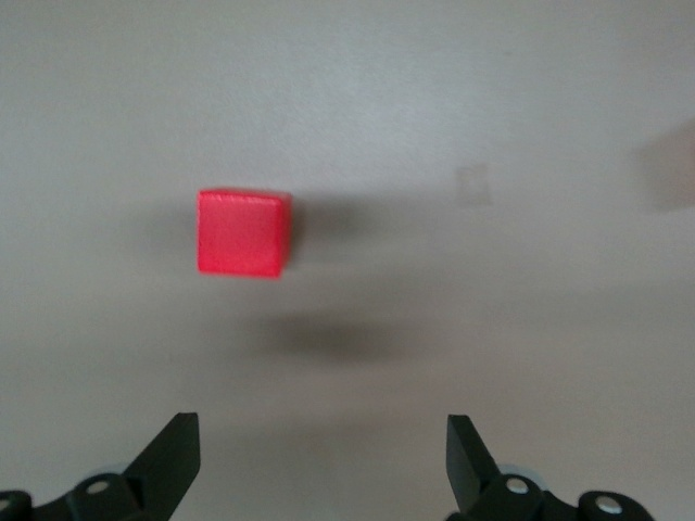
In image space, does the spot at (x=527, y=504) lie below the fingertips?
Yes

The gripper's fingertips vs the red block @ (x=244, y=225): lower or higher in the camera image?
Lower

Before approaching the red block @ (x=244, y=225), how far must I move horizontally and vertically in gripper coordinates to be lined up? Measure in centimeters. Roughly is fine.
Left by 5 centimeters and up by 8 centimeters

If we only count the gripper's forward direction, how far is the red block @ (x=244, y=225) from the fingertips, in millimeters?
About 96 millimeters

